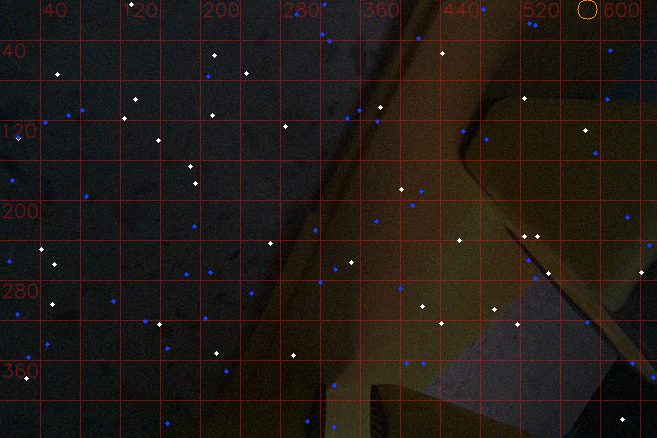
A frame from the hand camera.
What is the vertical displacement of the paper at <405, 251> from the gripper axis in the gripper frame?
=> Up 32 mm
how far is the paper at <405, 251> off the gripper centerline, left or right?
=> Right 12 mm
